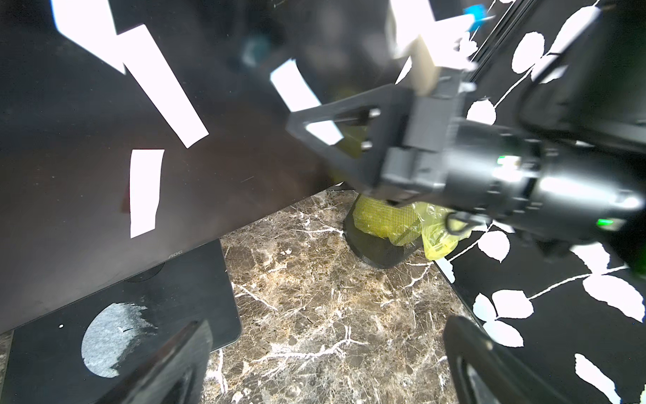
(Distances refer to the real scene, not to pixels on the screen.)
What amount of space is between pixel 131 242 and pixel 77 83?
136 mm

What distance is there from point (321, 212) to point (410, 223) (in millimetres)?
251

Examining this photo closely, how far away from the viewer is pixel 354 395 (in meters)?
0.417

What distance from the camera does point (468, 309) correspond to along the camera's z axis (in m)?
0.692

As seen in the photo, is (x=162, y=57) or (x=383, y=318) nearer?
(x=162, y=57)

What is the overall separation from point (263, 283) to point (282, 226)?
146 millimetres

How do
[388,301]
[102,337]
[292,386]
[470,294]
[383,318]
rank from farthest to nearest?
1. [470,294]
2. [388,301]
3. [383,318]
4. [292,386]
5. [102,337]

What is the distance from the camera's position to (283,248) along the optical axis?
0.546 meters

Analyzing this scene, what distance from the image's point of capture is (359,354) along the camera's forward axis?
46.4 centimetres

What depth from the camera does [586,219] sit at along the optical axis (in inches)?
5.07

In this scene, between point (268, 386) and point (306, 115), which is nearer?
point (306, 115)

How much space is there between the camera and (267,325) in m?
0.429

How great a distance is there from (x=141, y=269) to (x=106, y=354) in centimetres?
17.2

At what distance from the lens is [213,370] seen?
0.359 metres

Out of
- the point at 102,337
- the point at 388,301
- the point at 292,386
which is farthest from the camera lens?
the point at 388,301

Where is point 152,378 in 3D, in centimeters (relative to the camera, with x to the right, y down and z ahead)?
(-4.5, 4.3, 6.4)

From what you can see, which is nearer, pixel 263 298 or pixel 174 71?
pixel 174 71

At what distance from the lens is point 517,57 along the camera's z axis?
1.963 ft

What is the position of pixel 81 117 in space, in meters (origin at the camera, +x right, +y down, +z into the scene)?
(-0.136, -0.045, 0.133)

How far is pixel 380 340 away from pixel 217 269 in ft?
1.160

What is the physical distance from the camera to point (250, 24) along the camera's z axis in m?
0.158

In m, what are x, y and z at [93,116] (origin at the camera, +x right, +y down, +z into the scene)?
(-0.133, -0.046, 0.136)

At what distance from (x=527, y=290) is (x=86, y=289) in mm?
852
